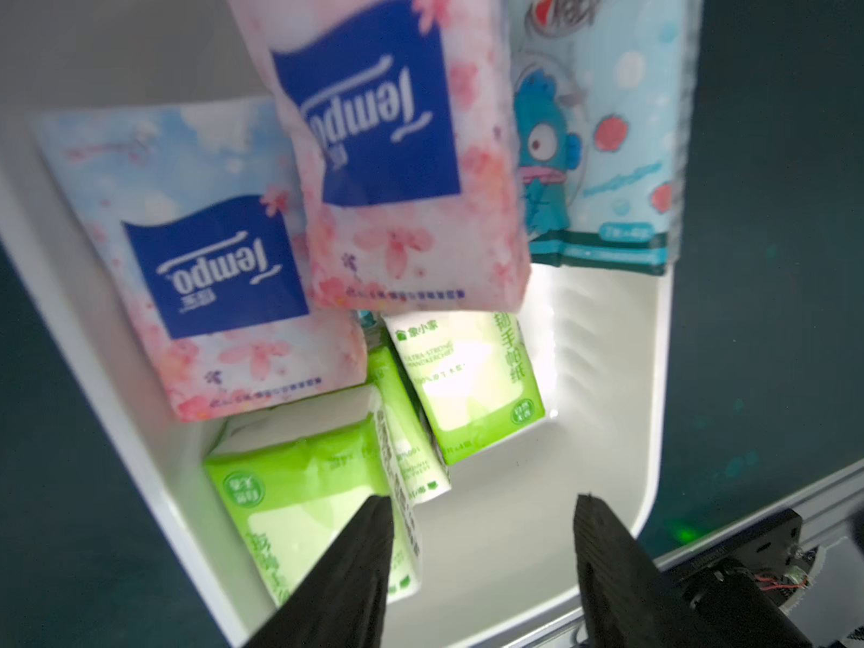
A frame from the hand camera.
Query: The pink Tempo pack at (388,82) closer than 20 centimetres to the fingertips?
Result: Yep.
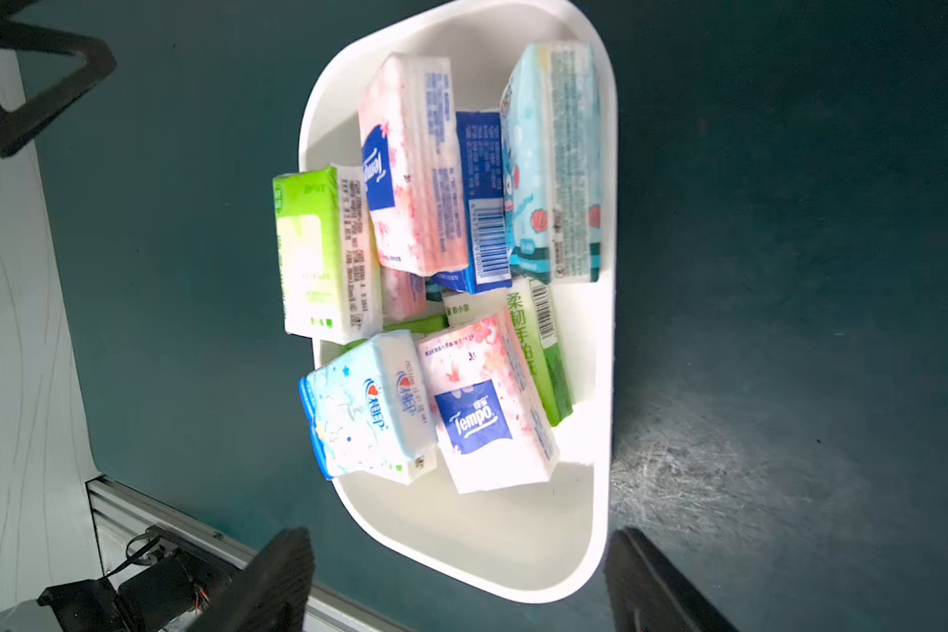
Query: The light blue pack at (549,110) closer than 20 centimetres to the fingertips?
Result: Yep.
